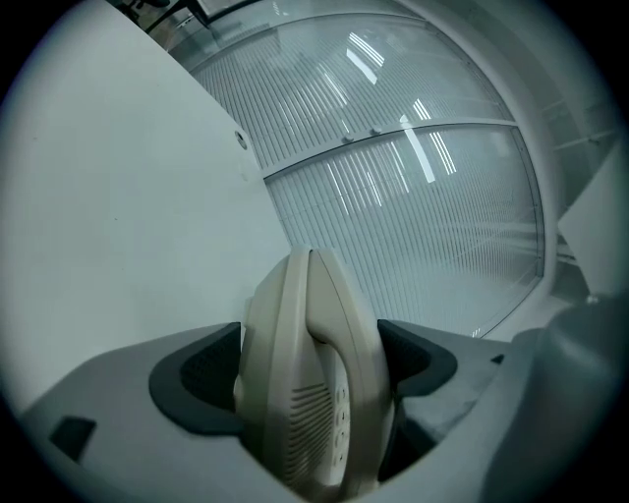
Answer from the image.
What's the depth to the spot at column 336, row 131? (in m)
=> 0.447
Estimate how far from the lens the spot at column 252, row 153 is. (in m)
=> 0.441
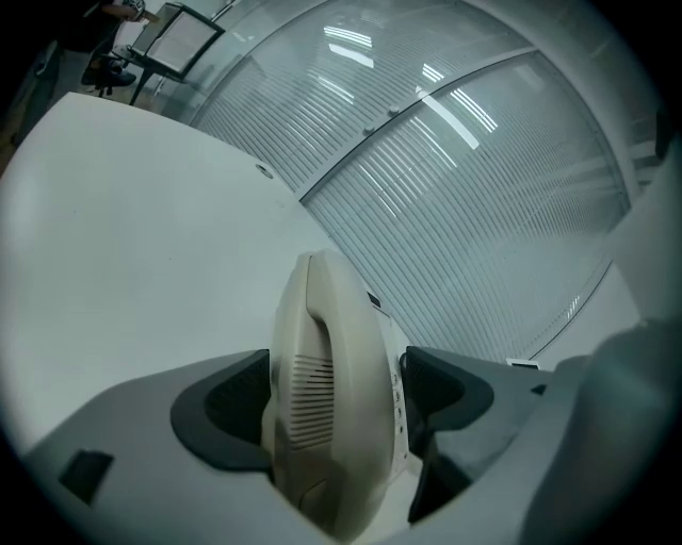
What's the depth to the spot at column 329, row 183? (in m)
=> 0.509
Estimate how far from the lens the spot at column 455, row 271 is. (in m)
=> 0.466
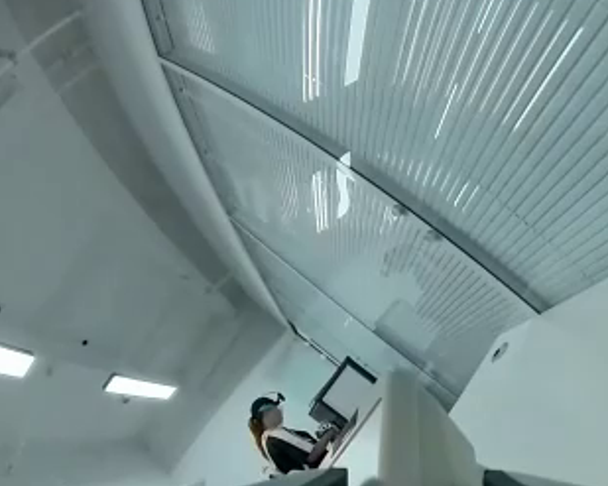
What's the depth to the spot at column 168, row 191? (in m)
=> 3.110
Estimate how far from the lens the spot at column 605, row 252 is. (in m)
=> 0.356
